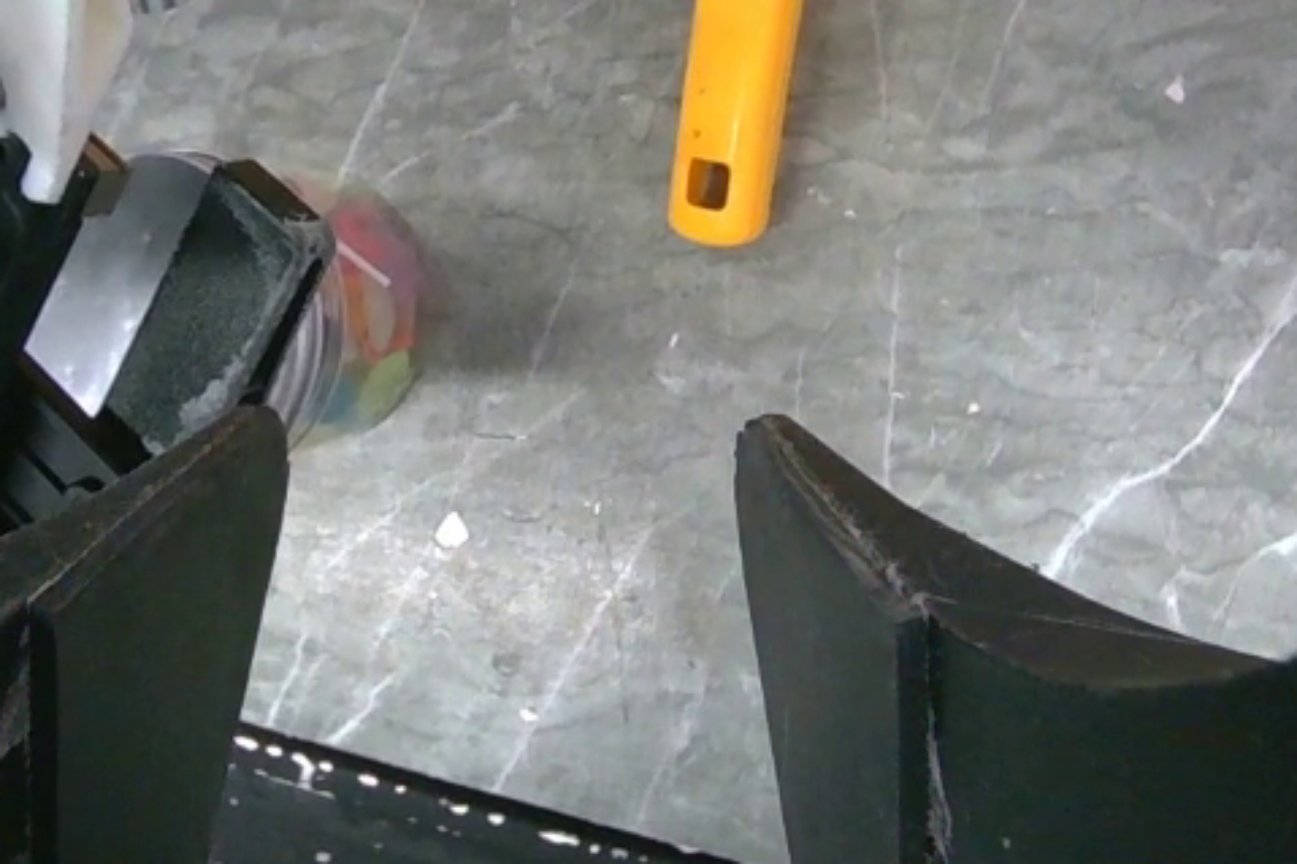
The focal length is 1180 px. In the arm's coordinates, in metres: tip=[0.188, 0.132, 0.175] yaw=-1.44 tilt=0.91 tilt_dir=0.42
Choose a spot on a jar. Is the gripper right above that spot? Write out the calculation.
Jar: at (364, 323)
Spot straight below the gripper: (757, 350)
Offset right in the picture ≈ -0.095 m
Offset up in the picture ≈ 0.006 m
Picture right, in the arm's axes = (cos(yaw), sin(yaw)) = (cos(-1.44), sin(-1.44)) = (0.130, -0.991)
Picture up, in the arm's axes = (-sin(yaw), cos(yaw)) = (0.991, 0.130)
Move = offset right × picture right + offset up × picture up = -0.095 × (0.130, -0.991) + 0.006 × (0.991, 0.130) = (-0.006, 0.095) m
Target = tip + move = (0.188, 0.132) + (-0.006, 0.095) = (0.182, 0.227) m
Length of the move = √((-0.006)² + 0.095²) = 0.095 m
Lined up (within 0.02 m)? 0.095 ≥ 0.02, so no
